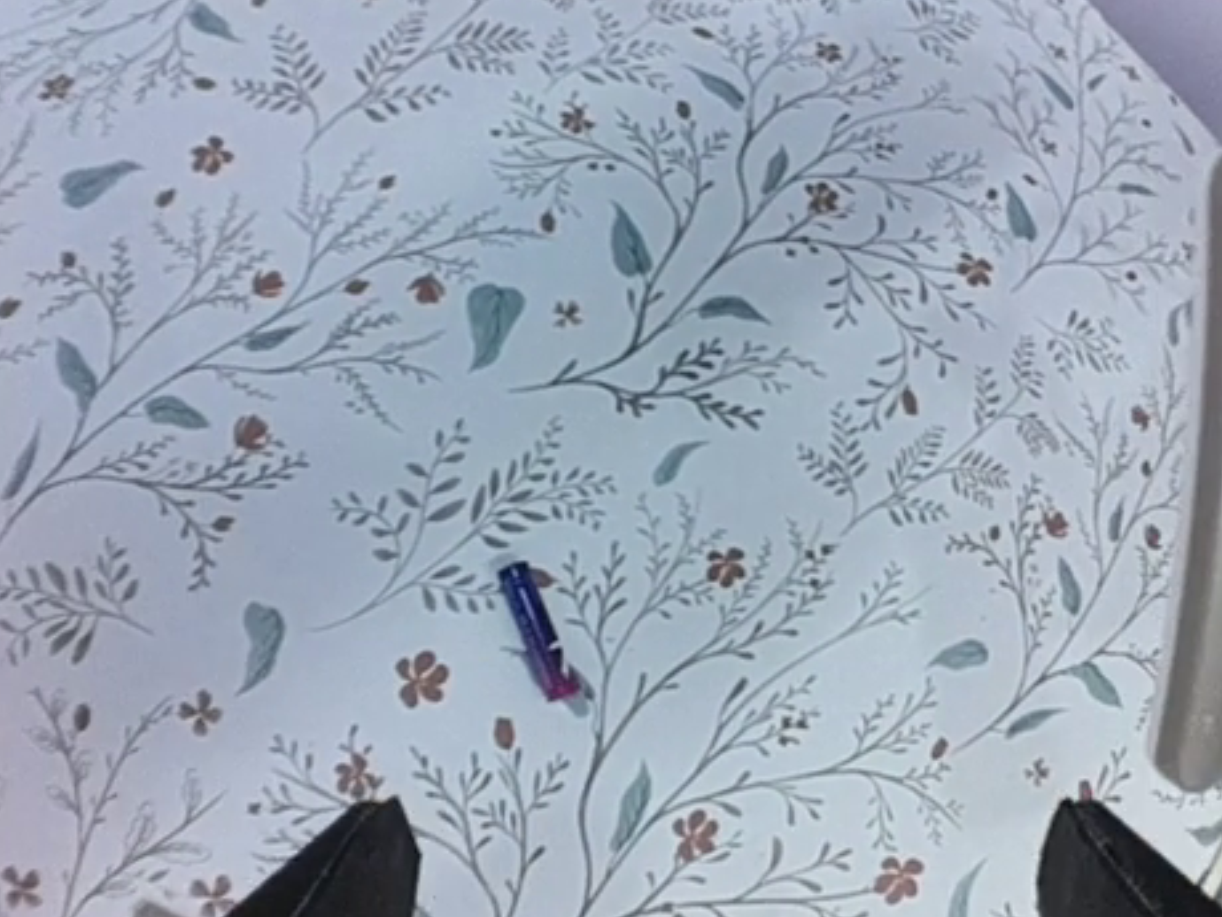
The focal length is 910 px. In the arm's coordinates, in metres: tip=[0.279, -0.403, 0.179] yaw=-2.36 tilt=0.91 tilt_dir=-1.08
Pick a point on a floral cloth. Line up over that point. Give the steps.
Floral cloth: pixel (429, 174)
Spot straight below the gripper: (522, 806)
Gap right in the image ≈ -0.053 m
Gap up in the image ≈ 0.213 m
Image right, in the arm's axes = (cos(yaw), sin(yaw)) = (cos(-2.36), sin(-2.36)) = (-0.710, -0.704)
Image up, in the arm's axes = (-sin(yaw), cos(yaw)) = (0.704, -0.710)
Move = gap right × image right + gap up × image up = -0.053 × (-0.710, -0.704) + 0.213 × (0.704, -0.710) = (0.188, -0.114) m
New position = tip + move = (0.279, -0.403) + (0.188, -0.114) = (0.467, -0.517) m
Length of the move = √(0.188² + (-0.114)²) = 0.220 m
Lined up already (within 0.02 m)? 0.220 ≥ 0.02, so no
